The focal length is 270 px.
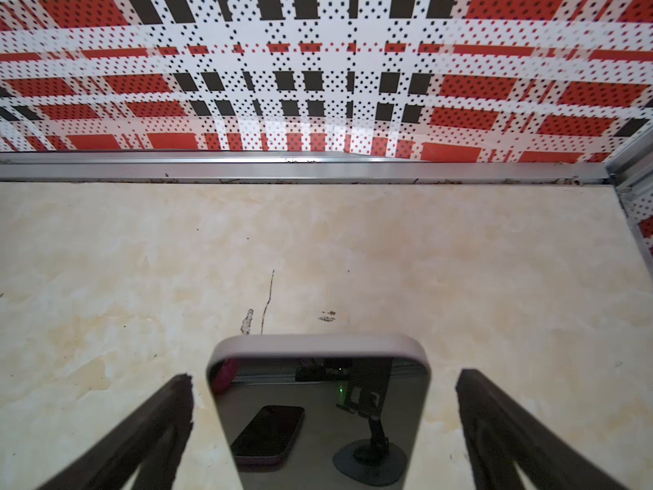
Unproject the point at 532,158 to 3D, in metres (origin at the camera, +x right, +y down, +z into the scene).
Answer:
(0.248, -0.097, 0.331)

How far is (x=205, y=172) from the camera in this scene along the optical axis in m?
0.338

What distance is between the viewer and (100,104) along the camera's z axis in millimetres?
326

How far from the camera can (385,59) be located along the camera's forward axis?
0.854ft

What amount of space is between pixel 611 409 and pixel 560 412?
1.55 inches

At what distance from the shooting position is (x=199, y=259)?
0.939ft

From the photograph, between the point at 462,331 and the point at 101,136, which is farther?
the point at 101,136

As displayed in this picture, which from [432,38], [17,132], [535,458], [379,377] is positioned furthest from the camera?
[17,132]

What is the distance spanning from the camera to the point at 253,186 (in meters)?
0.318

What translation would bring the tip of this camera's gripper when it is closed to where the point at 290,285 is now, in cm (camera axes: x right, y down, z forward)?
(-3.4, -1.2, 17.5)

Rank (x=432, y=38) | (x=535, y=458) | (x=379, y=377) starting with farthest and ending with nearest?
(x=432, y=38) → (x=379, y=377) → (x=535, y=458)

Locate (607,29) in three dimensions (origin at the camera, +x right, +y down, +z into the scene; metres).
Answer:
(0.225, -0.161, 0.219)

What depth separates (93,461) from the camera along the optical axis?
60 mm

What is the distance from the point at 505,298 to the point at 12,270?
1.665 feet

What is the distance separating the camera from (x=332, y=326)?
255mm

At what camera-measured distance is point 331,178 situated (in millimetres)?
323

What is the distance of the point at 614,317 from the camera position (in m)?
0.248

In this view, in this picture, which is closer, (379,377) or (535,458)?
(535,458)

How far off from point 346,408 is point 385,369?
22 millimetres

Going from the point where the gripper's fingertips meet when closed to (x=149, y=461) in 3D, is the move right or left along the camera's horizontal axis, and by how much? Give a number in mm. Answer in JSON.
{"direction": "left", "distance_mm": 51}

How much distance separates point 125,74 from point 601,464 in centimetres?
53.7

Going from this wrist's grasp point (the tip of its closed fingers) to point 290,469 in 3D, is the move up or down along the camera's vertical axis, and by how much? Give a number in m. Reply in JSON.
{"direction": "down", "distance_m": 0.036}

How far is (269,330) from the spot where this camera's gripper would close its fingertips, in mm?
170

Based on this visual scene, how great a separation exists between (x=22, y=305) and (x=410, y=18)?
449 mm

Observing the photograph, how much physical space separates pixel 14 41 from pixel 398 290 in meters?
0.435

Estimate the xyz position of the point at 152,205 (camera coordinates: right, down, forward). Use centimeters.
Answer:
(-20.2, -4.3, 31.4)

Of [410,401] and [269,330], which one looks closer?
[410,401]
